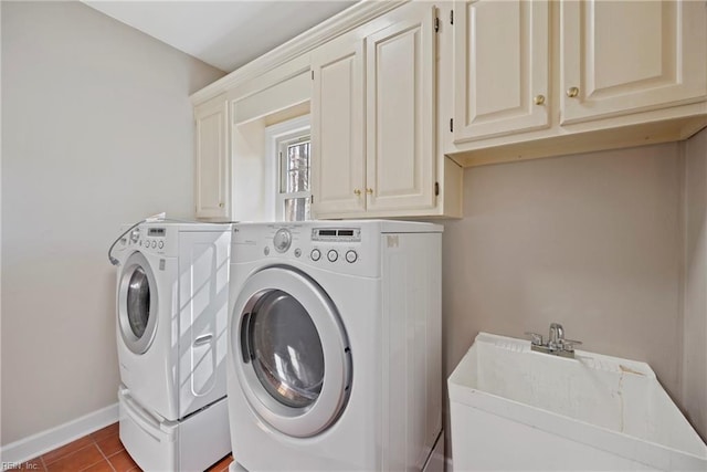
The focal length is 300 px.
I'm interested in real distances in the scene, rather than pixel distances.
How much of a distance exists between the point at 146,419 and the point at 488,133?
209 centimetres

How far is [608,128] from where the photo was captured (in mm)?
929

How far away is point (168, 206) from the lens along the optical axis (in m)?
2.30

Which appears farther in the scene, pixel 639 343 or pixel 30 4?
pixel 30 4

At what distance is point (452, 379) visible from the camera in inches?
41.7

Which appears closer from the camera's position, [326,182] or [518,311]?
[518,311]

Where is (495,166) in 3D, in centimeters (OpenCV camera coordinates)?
(68, -33, 144)

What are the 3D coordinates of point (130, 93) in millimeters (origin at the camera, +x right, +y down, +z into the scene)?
(-1555, -996, 2102)

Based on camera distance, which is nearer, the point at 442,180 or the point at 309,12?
the point at 442,180

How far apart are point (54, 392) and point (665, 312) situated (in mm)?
3074

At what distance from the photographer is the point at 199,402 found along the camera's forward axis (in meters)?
1.54

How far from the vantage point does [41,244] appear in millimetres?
1733

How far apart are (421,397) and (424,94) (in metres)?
1.26

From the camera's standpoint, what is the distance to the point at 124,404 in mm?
1682

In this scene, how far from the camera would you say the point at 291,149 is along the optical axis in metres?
2.47

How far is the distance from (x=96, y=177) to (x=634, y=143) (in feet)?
9.29

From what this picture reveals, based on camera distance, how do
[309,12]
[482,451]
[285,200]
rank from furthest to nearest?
[285,200] → [309,12] → [482,451]

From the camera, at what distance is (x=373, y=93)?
1438mm

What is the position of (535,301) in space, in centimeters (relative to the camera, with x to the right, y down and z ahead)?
(81, 29, 135)

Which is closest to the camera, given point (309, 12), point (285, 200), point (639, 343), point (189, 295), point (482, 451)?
point (482, 451)

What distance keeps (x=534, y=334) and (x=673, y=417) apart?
43 cm

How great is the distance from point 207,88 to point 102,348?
196 cm

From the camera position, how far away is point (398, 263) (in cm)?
104
